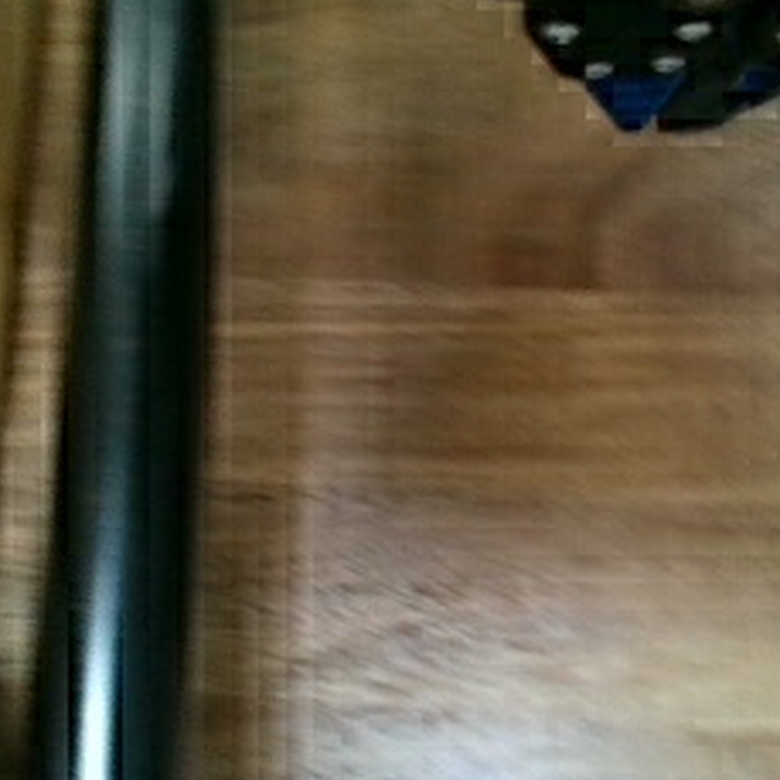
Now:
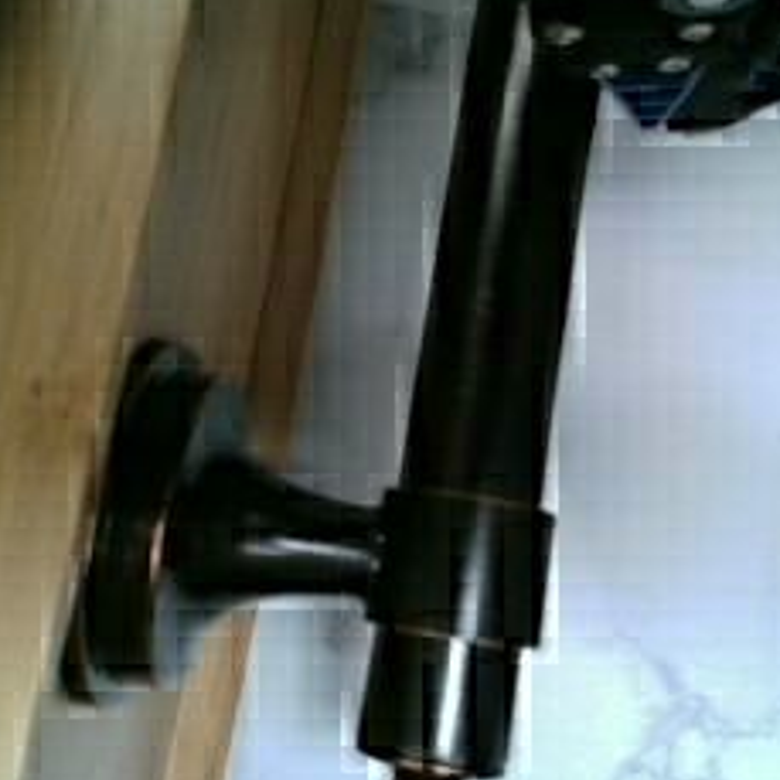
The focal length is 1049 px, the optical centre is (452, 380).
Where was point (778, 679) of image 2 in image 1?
out of view
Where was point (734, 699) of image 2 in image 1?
out of view
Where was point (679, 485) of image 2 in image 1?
out of view
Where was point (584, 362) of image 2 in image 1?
out of view
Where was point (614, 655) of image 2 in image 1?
out of view
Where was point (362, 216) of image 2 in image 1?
out of view
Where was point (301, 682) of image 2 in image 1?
out of view
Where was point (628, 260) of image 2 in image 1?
out of view
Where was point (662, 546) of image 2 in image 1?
out of view
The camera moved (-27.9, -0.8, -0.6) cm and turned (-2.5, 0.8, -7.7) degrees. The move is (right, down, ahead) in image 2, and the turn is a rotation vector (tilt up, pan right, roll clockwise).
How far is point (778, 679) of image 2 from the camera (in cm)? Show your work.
Match in image 1: out of view, so can't triangulate
Estimated depth ~ 24.3 cm
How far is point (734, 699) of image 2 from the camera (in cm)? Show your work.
Match in image 1: out of view, so can't triangulate
Estimated depth ~ 24.2 cm
